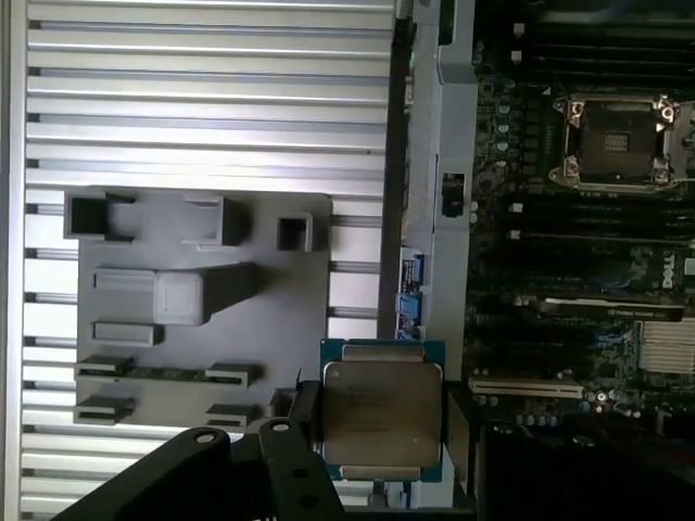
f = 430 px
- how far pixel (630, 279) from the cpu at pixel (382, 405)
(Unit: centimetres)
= 28.8
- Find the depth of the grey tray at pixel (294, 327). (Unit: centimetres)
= 36.9
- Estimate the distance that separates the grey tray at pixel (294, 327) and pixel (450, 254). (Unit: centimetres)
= 20.5
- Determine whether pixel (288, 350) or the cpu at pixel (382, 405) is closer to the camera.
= cpu at pixel (382, 405)
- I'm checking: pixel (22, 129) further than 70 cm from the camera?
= no
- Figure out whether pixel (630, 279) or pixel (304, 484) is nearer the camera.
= pixel (304, 484)
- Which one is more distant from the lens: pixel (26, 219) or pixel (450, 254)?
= pixel (26, 219)
